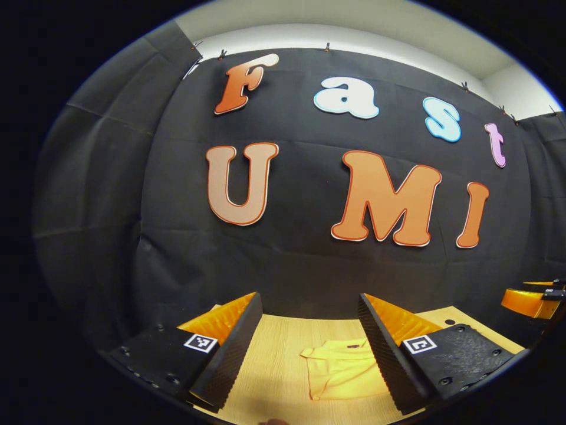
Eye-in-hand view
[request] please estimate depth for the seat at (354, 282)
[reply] no seat in view
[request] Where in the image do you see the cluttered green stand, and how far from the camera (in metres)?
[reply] not found
